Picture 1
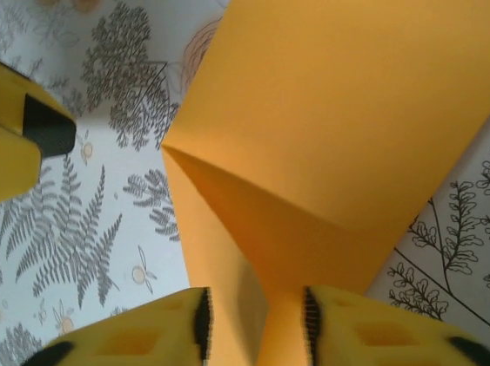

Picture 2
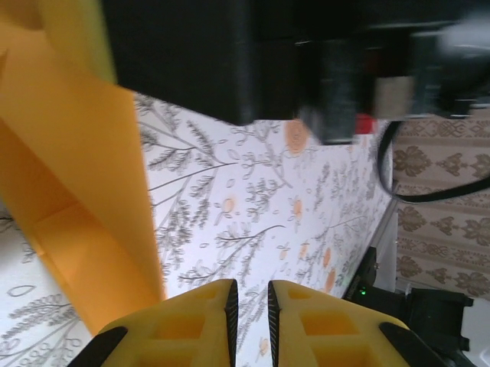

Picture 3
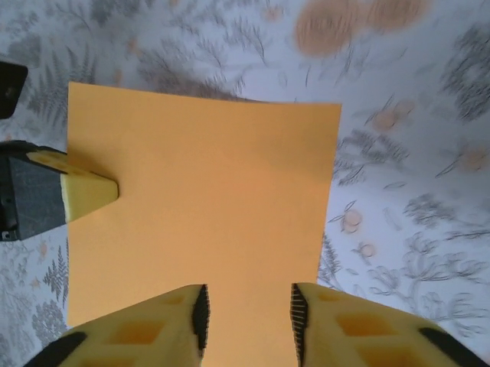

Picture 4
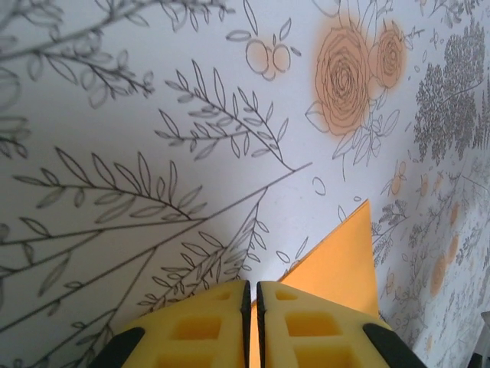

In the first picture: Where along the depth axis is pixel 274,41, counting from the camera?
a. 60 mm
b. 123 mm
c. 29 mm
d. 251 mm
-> b
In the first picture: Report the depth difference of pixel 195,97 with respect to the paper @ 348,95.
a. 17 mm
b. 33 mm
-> b
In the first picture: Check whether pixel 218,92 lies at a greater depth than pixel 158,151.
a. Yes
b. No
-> b
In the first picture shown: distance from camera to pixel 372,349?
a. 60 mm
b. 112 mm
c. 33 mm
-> a
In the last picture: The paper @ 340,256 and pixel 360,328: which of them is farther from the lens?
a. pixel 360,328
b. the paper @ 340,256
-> b
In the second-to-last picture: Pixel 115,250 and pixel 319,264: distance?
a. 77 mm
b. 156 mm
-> b
